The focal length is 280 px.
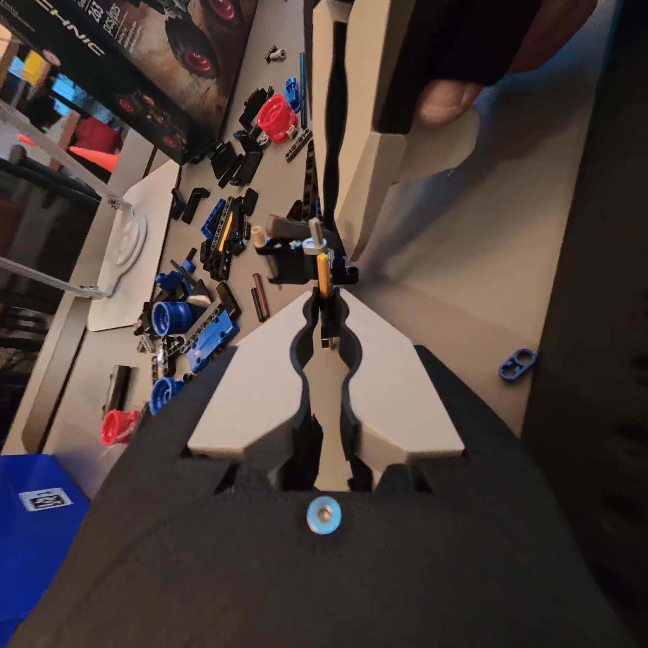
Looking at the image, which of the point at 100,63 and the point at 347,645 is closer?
the point at 347,645

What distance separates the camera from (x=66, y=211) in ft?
3.57

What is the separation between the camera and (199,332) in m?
0.24

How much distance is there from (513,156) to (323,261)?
11.3 centimetres

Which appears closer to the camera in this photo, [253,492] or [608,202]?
[253,492]

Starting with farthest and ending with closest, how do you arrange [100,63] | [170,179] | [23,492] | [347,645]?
1. [170,179]
2. [23,492]
3. [100,63]
4. [347,645]

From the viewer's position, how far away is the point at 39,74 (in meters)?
3.02

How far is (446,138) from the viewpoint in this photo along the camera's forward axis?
115 millimetres

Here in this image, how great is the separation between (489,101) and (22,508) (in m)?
0.46

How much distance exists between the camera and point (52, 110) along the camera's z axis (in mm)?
4052

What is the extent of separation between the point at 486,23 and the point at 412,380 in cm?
10.4

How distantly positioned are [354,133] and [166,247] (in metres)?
0.30

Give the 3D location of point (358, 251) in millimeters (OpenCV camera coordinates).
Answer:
(18, -38, 143)

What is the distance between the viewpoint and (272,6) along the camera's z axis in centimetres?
32.4

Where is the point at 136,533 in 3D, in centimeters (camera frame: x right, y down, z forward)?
(-3.4, 3.8, 5.1)

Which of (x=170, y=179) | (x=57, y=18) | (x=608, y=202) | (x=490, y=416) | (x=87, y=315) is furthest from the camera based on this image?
(x=87, y=315)

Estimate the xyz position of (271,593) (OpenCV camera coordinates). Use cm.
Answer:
(-0.8, 3.9, 4.1)

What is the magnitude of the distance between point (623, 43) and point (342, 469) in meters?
0.23

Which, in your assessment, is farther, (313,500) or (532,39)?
(532,39)

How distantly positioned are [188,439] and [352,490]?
0.11 metres

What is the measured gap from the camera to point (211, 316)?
0.23 metres

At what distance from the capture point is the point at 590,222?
105 mm

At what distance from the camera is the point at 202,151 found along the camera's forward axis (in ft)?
1.04
